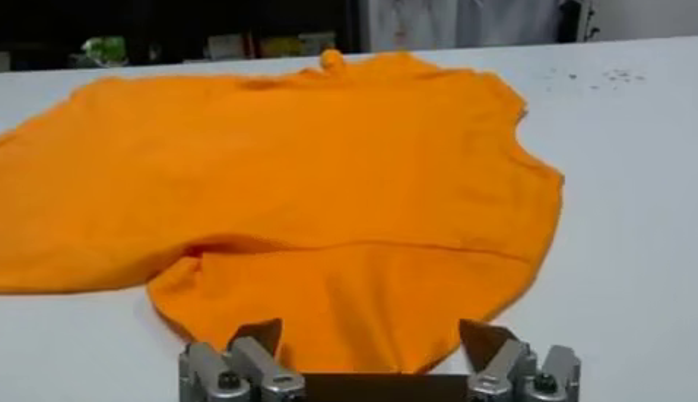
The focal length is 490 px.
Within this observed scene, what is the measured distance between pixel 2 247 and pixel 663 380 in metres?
0.390

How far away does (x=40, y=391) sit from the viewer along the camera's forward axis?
0.720 ft

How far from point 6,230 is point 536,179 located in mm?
383

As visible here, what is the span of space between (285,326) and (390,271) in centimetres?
6.8

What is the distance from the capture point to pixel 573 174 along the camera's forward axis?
0.369 meters

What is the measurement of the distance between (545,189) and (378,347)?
18.6 cm

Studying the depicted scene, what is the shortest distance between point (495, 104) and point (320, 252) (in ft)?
0.906

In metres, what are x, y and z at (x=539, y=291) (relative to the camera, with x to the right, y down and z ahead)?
(0.103, 0.049, 0.260)

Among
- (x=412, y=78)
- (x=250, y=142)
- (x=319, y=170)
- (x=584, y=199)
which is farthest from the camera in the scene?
(x=412, y=78)

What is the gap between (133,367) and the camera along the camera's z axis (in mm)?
228

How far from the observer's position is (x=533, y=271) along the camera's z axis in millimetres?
268

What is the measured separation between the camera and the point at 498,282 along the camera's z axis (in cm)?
25.9

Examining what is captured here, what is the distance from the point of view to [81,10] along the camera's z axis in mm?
1950

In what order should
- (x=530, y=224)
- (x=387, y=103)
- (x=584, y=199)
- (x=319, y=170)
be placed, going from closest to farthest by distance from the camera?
1. (x=530, y=224)
2. (x=584, y=199)
3. (x=319, y=170)
4. (x=387, y=103)

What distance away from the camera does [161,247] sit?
29.6cm

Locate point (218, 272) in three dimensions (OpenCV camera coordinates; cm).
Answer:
(-7.6, 4.2, 27.8)

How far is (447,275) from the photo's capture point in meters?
0.265

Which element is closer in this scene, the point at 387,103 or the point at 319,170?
the point at 319,170

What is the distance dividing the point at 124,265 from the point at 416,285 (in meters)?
0.174

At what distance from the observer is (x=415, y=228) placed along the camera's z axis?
30.8 centimetres

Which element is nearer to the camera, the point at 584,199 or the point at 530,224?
the point at 530,224

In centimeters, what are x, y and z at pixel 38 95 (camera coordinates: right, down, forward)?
(-41.8, -14.1, 65.1)

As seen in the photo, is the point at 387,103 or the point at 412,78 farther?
the point at 412,78
